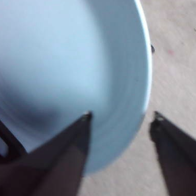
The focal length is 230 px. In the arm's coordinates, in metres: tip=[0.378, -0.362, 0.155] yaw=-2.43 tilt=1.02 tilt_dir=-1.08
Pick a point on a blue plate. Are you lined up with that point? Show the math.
Blue plate: at (46, 41)
Where the gripper would land, going straight down: (111, 132)
Gap right in the picture ≈ -0.051 m
Gap up in the picture ≈ 0.064 m
Picture right, in the arm's axes = (cos(yaw), sin(yaw)) = (cos(-2.43), sin(-2.43)) = (-0.757, -0.653)
Picture up, in the arm's axes = (-sin(yaw), cos(yaw)) = (0.653, -0.757)
Move = gap right * picture right + gap up * picture up = -0.051 * (-0.757, -0.653) + 0.064 * (0.653, -0.757) = (0.080, -0.015) m
New position = tip + move = (0.378, -0.362) + (0.080, -0.015) = (0.458, -0.377) m
Distance to move = sqrt(0.080^2 + (-0.015)^2) = 0.081 m
Lined up (within 0.02 m)? 0.081 >= 0.02, so no
